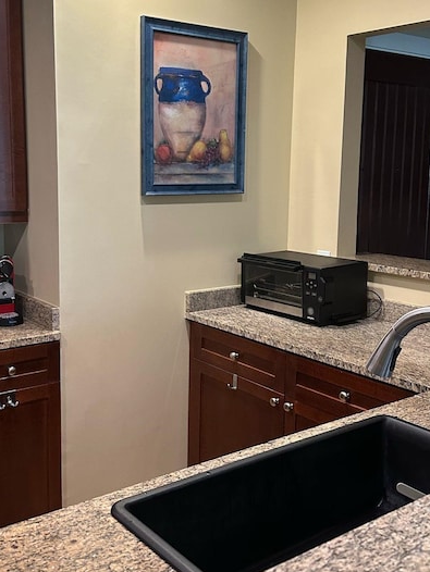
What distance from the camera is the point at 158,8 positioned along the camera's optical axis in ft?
8.22

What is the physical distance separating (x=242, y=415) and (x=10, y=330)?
96cm

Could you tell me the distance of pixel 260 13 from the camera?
9.31 ft

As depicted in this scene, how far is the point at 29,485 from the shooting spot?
96.0 inches

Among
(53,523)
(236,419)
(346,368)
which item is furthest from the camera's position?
(236,419)

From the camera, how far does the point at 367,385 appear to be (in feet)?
6.94

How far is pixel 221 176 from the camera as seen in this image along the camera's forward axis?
2.81m

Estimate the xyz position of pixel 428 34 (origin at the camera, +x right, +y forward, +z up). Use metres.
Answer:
(1.16, 3.59, 1.38)

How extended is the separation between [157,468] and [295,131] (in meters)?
1.65

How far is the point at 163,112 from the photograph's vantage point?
2.59 m

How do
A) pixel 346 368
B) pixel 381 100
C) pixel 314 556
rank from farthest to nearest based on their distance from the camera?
pixel 381 100, pixel 346 368, pixel 314 556

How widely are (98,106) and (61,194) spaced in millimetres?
364

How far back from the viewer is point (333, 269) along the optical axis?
8.42ft

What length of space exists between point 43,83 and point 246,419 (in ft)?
4.95

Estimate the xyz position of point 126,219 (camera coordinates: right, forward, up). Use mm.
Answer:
(-350, 2561, 266)

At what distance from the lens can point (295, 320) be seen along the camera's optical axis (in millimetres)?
2687

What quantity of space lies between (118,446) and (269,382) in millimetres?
701

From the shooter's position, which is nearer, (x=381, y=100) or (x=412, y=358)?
(x=412, y=358)

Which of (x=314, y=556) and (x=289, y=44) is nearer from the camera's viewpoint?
(x=314, y=556)

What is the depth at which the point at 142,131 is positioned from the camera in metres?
2.53

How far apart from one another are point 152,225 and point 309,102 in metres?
0.96

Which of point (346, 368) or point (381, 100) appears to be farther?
point (381, 100)

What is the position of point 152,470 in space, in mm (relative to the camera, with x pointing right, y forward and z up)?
(-267, 2818, -786)
